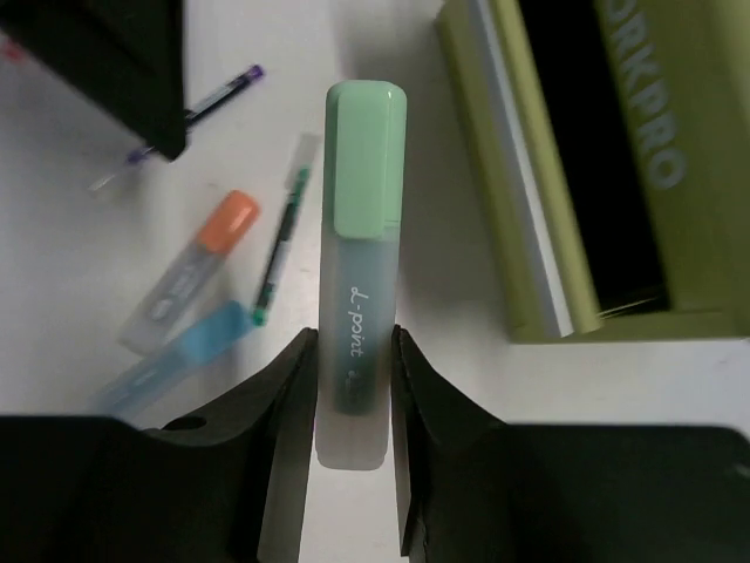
How wide does the hand have to open to take the green-capped highlighter at 358,283, in cm? Number only.

2.2

Which is closer: the open drawer at 574,154, the green-capped highlighter at 358,283?

green-capped highlighter

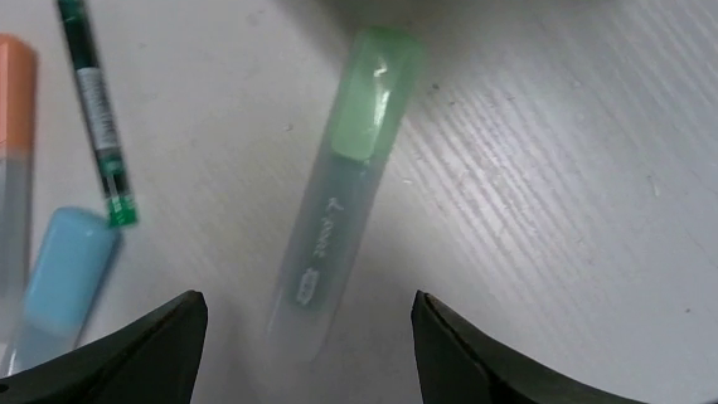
How wide does the hand have to open to take the green-capped marker at 339,223, in cm? Number only.

2.4

